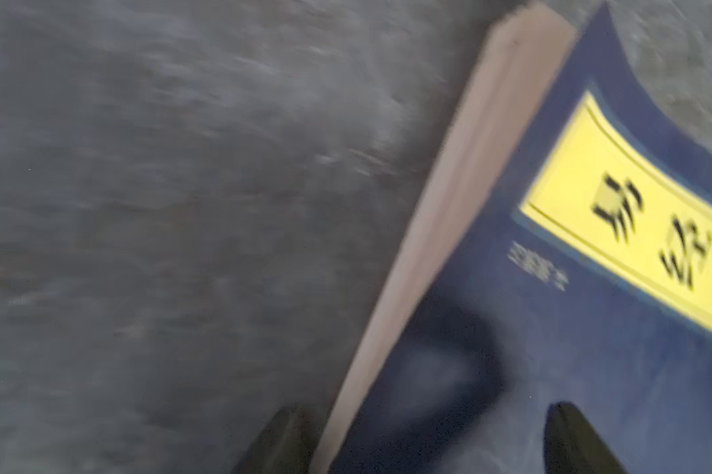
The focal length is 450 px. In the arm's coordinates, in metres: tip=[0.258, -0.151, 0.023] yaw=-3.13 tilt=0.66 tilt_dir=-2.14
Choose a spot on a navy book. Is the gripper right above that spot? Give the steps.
Navy book: pixel (639, 291)
Where the gripper would land: (405, 427)
Error right in the picture ≈ 0.066 m
Error up in the picture ≈ 0.024 m
Picture right, in the arm's axes = (cos(yaw), sin(yaw)) = (cos(-3.13), sin(-3.13)) = (-1.000, -0.012)
Picture up, in the arm's axes = (-sin(yaw), cos(yaw)) = (0.012, -1.000)
Move = error right * picture right + error up * picture up = 0.066 * (-1.000, -0.012) + 0.024 * (0.012, -1.000) = (-0.066, -0.025) m
New position = tip + move = (0.258, -0.151) + (-0.066, -0.025) = (0.192, -0.176) m
Length of the move = sqrt((-0.066)^2 + (-0.025)^2) = 0.071 m
Lined up (within 0.02 m)? 0.071 >= 0.02, so no
